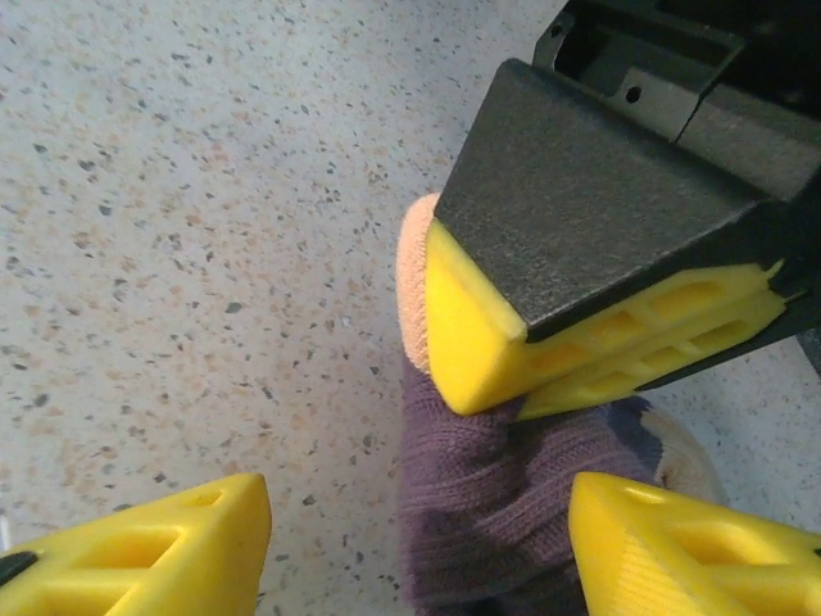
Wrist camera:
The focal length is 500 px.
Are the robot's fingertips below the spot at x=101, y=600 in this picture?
Nope
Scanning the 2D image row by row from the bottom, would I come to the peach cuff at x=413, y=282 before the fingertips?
Nope
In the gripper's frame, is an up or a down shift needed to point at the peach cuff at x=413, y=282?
Up
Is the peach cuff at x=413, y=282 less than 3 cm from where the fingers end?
Nope
